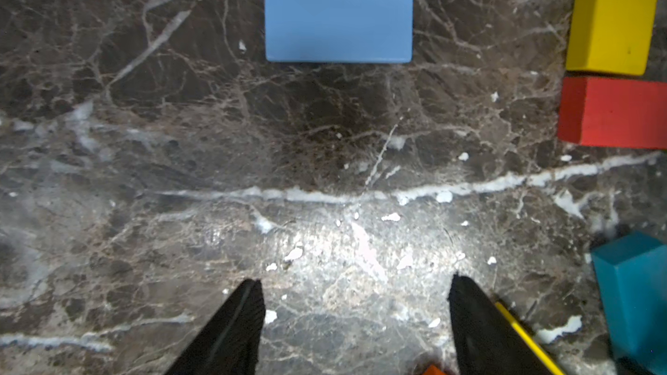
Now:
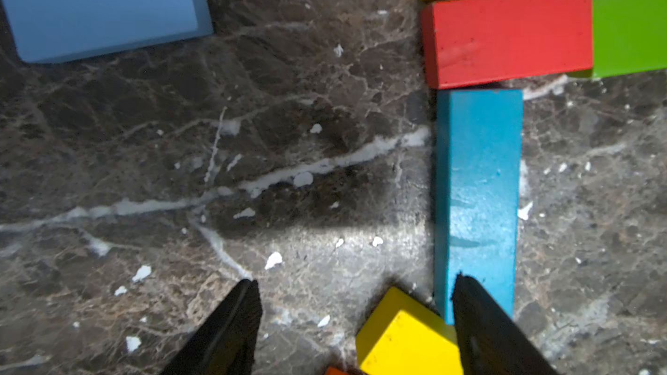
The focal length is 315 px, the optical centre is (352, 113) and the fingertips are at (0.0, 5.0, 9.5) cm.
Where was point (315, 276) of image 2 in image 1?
[436, 282]
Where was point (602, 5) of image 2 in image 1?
out of view
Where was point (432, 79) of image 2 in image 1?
[569, 136]
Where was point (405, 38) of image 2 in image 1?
[547, 97]
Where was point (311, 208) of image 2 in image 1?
[445, 223]
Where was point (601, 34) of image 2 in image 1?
out of view
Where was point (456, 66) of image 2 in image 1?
[595, 130]
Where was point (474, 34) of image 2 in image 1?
[613, 107]
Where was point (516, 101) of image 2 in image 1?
[621, 164]
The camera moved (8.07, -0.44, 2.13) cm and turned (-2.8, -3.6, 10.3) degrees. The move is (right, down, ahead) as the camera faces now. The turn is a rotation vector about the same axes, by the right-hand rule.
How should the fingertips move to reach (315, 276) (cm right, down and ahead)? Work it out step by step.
Match in image 1: (436, 282)
Lens distortion: small
Corrected for the turn = (436, 282) rotated by (2.8, 3.6, -10.3) degrees = (483, 247)
Parallax in x = 483 - 315 = 168 px
Pixels from centre = 483 - 352 = 131 px
Depth = (focal length * move right - pixels from centre * move ahead) / parallax = (315 * 8.07 - 131 * 2.13) / 168 = (2542.05 - 279.03) / 168 = 2263.02 / 168 = 13.5 cm
Right of the camera: about -1.6 cm
Down from the camera: about 6.6 cm
Offset = (right, down, depth) - fingertips = (-1.6, 6.6, 13.5) - (0.0, 5.0, 9.5) = (-1.6, 1.6, 4.0) cm
Between the fingers? no
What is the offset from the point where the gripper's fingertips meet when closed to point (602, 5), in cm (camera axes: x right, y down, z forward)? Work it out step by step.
Match in image 1: out of view, so can't triangulate
Depth: about 11.6 cm
Right of the camera: about 9.3 cm
Down from the camera: about -3.7 cm
Offset = (right, down, depth) - fingertips = (9.3, -3.7, 11.6) - (0.0, 5.0, 9.5) = (9.3, -8.7, 2.1) cm
Between the fingers? no
